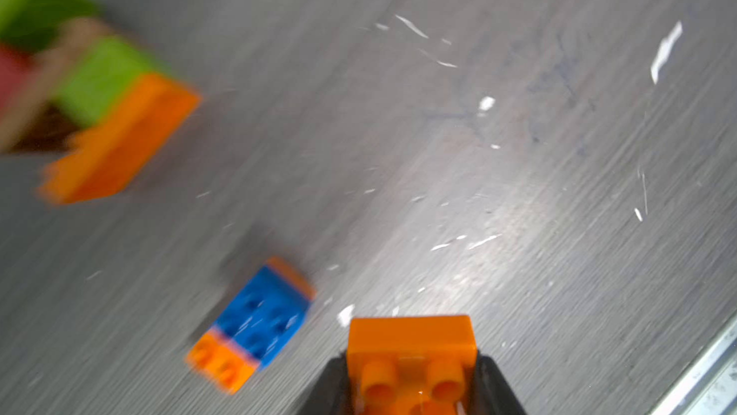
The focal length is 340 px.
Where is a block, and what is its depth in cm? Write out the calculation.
Pixel: (410, 358)
Edges: (355, 407), (467, 407)
Size in the image = 467 − 355 = 112 px
True size ≈ 2.7 cm
Depth = focal length × true size ÷ size in the image = 340 × 2.7 ÷ 112 = 8.2 cm
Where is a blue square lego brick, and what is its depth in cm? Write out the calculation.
Pixel: (260, 321)
Edges: (238, 293), (289, 338)
Size in the image = √((289 − 238)² + (338 − 293)²) = 68 px
True size ≈ 3.1 cm
Depth = focal length × true size ÷ size in the image = 340 × 3.1 ÷ 68 = 15.5 cm
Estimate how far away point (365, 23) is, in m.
0.175
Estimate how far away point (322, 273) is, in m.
0.185
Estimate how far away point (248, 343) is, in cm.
15.4
